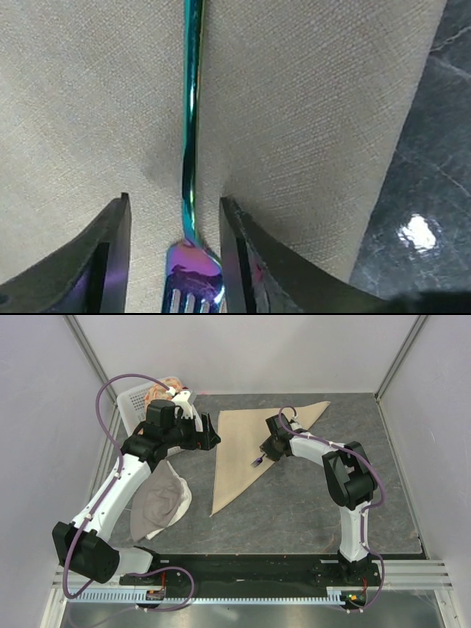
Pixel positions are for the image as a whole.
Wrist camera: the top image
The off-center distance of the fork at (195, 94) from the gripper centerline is 0.006 m right.
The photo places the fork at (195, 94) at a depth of 0.135 m.
